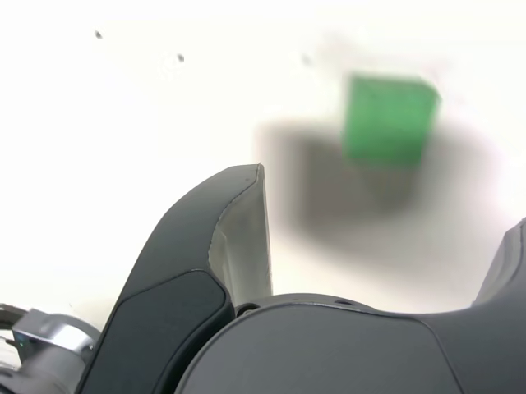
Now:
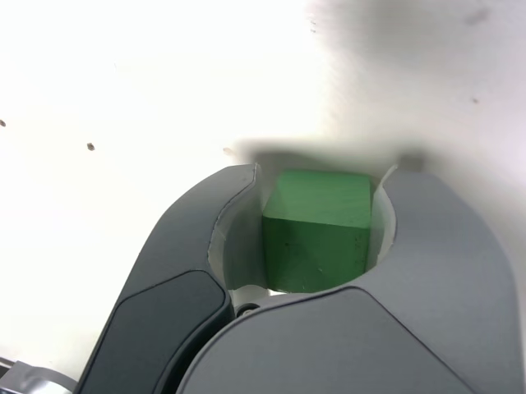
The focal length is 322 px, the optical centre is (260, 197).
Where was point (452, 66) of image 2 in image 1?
out of view
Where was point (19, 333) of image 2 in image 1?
[45, 272]
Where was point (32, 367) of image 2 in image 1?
[48, 314]
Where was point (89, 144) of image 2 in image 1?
[181, 56]
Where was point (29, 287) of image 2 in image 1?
[74, 215]
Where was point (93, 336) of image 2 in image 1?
[128, 268]
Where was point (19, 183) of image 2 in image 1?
[97, 97]
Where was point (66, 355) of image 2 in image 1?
[92, 294]
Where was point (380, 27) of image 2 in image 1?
out of view
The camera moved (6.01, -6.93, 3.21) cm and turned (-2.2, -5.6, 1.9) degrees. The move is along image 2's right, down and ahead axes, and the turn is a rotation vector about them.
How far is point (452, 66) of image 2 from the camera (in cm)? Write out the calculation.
Same point in image 1: out of view, so can't triangulate
Estimated depth ≈ 11.3 cm
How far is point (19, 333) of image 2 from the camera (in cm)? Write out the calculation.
Same point in image 1: (45, 272)
Lens distortion: small
With the camera's turn undone = (45, 272) rotated by (2.2, 5.6, -1.9) degrees = (92, 261)
Shift in x = 92 - 19 = 73 px
Pixels from centre = 92 - 260 = -168 px
Depth = (focal length · move right - pixels from centre · move ahead) / shift = (322 · 6.01 - (-168) · 3.21) / 73 = (1935.22 - (-539.28)) / 73 = 2474.5 / 73 = 33.9 cm
